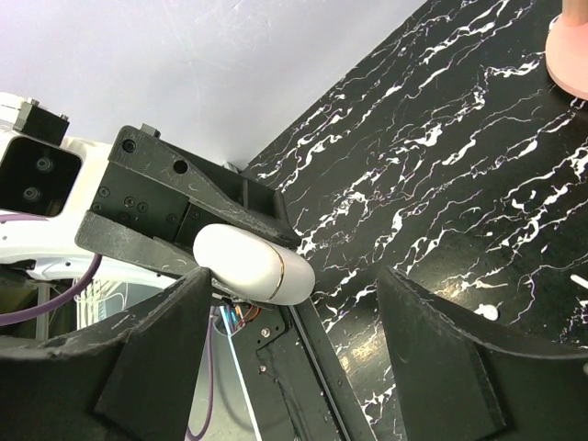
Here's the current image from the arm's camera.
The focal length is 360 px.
Which is the closer of the two, pixel (277, 172) or the case at (252, 265)? Reply in plain English.
The nearer to the camera, of pixel (277, 172) and the case at (252, 265), is the case at (252, 265).
Is pixel (304, 389) more remote from the camera than pixel (155, 194)?
yes
What distance is pixel (213, 377) from the camera at, in m? Reply in plain English.
The camera sees pixel (213, 377) at a depth of 0.617 meters.
